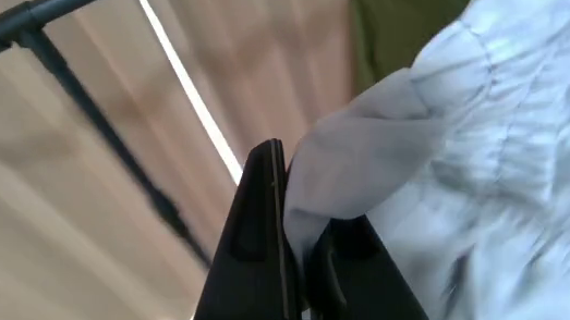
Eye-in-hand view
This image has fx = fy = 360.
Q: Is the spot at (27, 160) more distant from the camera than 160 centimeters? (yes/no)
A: no
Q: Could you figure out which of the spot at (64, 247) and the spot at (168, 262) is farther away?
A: spot at (168, 262)
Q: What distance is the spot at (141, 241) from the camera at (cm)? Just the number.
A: 95.9
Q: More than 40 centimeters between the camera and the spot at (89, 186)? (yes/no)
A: yes
